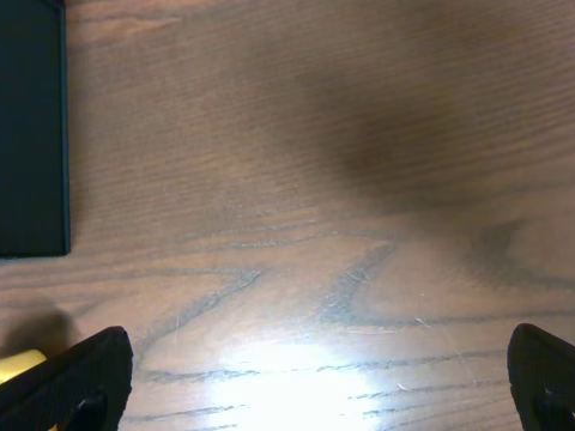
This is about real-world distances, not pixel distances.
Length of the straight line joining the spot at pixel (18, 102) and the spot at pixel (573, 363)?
294 millimeters

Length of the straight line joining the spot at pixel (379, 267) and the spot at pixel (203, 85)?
167 millimeters

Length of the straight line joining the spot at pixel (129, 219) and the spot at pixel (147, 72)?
102 millimeters

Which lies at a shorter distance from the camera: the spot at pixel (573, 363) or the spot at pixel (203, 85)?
the spot at pixel (573, 363)

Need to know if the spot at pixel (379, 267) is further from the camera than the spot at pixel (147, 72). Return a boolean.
false

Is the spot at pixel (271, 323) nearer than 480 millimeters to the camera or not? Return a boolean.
true

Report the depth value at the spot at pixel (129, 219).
266 millimeters

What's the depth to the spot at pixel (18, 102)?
244 millimeters

